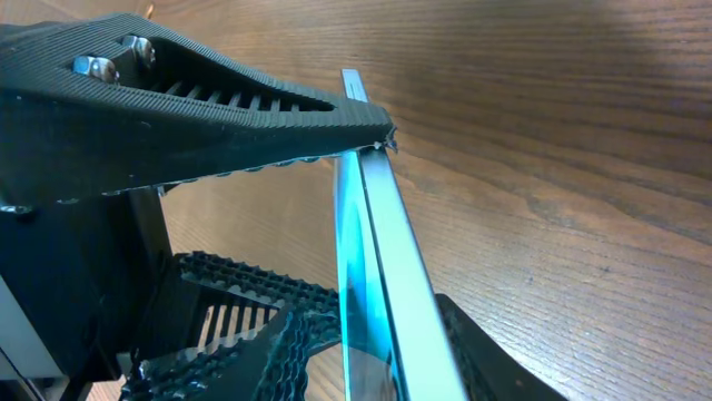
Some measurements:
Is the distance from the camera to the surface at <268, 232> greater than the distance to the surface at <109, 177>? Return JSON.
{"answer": true}
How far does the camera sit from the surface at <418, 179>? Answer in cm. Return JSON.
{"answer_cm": 27.1}
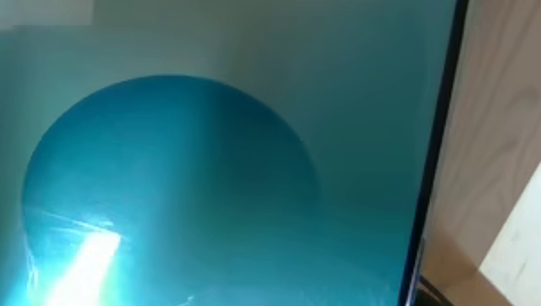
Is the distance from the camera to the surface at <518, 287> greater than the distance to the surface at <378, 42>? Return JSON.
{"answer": true}
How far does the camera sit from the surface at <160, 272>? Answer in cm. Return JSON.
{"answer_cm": 8.1}
